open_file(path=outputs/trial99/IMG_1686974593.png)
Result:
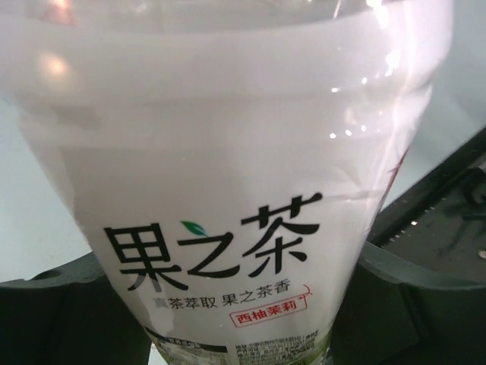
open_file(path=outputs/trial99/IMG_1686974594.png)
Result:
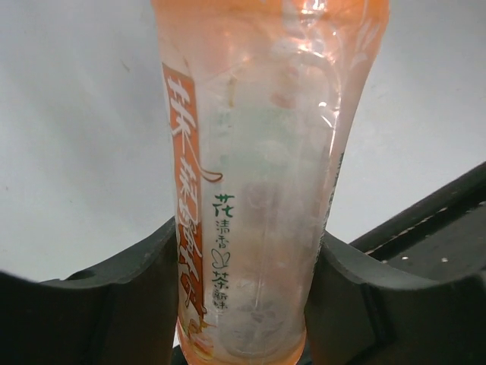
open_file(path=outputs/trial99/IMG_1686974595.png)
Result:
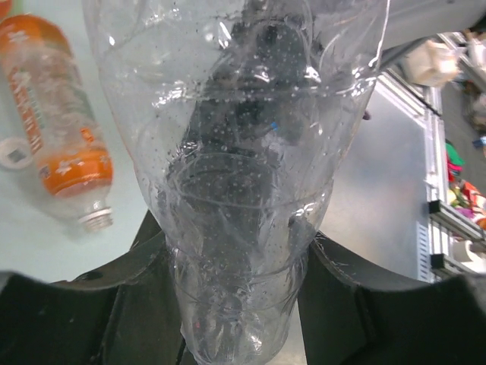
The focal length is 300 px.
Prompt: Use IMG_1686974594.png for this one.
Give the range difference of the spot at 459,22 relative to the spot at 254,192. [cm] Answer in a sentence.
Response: How much farther the spot at 459,22 is than the spot at 254,192 from the camera: 14.8 cm.

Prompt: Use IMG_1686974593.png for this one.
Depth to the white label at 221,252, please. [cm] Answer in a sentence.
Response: Relative to the camera, the white label at 221,252 sits at a depth of 4.6 cm.

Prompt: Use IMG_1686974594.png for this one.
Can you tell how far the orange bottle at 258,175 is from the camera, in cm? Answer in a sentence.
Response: The z-distance from the camera to the orange bottle at 258,175 is 8.2 cm.

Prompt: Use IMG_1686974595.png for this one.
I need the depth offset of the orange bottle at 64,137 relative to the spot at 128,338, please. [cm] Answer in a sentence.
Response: With the spot at 128,338 set to zero depth, the orange bottle at 64,137 sits at 20.5 cm.

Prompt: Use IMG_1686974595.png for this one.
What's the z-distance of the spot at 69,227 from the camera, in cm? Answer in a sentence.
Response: The camera sees the spot at 69,227 at a depth of 30.1 cm.

